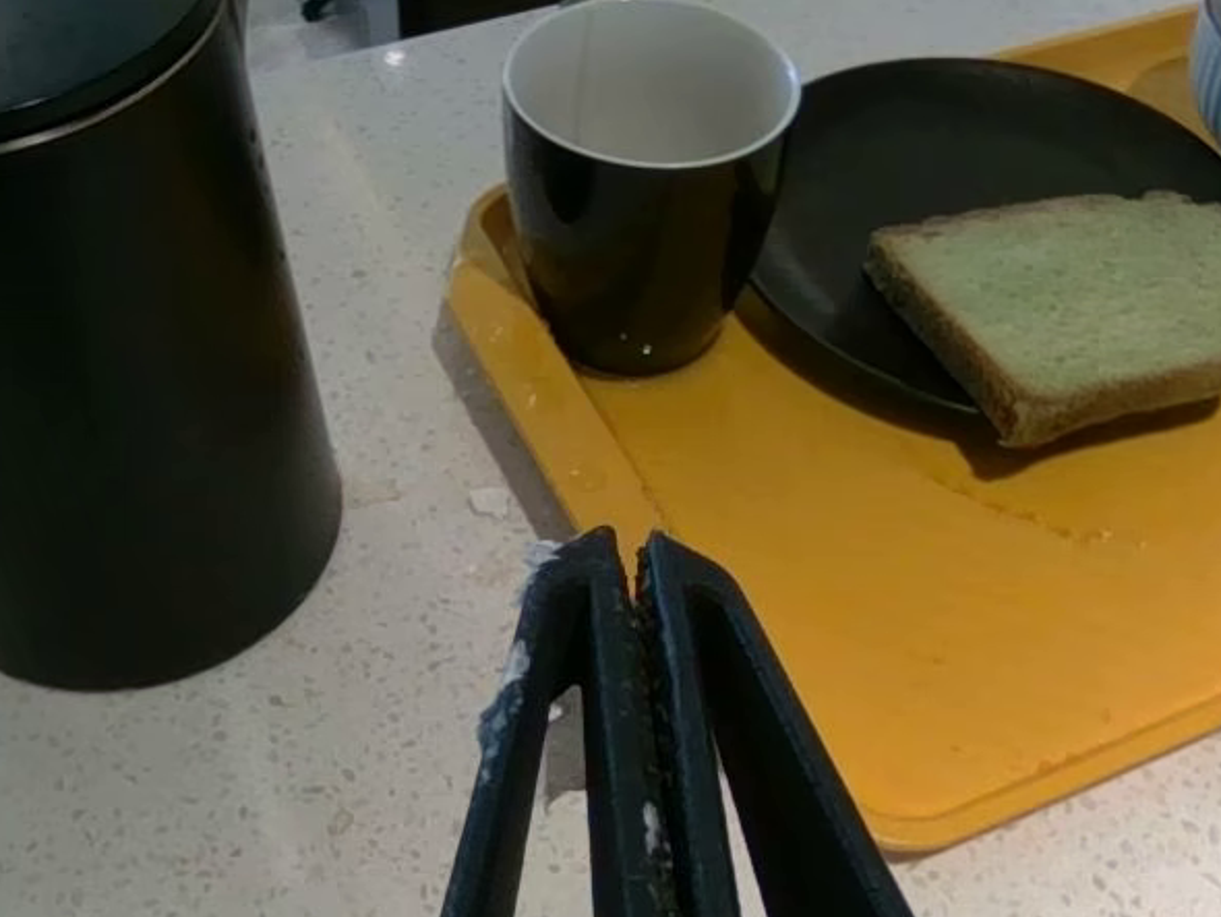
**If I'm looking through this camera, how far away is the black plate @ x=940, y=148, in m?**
0.533 m.

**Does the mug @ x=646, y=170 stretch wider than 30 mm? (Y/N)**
Y.

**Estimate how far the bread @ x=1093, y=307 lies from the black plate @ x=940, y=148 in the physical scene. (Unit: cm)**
12.1 cm.

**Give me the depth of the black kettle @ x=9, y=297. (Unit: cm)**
28.6 cm.

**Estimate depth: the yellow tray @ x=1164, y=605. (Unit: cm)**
42.2 cm.

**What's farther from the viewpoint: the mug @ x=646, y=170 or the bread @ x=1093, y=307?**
The bread.

